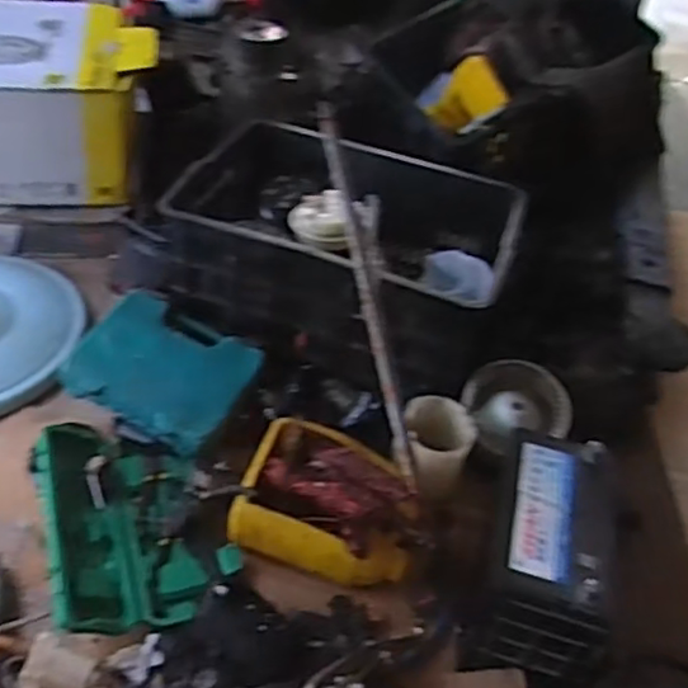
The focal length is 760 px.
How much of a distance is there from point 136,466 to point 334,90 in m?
1.16

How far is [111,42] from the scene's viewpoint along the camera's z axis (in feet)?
4.22

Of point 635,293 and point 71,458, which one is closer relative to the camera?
point 71,458

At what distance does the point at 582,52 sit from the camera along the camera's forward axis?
1.57 meters

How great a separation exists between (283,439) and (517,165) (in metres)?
0.82

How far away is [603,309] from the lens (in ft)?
4.16

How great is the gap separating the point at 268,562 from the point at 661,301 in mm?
907

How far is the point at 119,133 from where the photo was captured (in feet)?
4.18

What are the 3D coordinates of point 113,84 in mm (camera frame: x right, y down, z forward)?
(-384, -432, 1238)

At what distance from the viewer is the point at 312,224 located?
1164 millimetres

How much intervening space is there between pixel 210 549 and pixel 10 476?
32.8 cm

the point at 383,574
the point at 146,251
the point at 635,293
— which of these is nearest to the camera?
the point at 383,574

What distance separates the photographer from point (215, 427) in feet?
3.39

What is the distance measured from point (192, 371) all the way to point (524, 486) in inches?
19.20

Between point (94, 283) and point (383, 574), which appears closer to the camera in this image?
point (383, 574)

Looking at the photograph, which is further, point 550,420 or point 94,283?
point 94,283

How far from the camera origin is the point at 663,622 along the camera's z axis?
1.02 metres

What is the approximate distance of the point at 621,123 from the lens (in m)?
1.49

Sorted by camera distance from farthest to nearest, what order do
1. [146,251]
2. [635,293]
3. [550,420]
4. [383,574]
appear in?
[635,293], [146,251], [550,420], [383,574]

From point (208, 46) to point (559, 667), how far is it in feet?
4.13

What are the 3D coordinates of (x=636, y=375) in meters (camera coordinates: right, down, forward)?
(0.434, 0.046, 1.146)

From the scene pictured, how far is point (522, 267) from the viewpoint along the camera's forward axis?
5.105 ft

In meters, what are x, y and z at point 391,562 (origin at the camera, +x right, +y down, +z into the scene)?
(0.059, 0.271, 0.956)
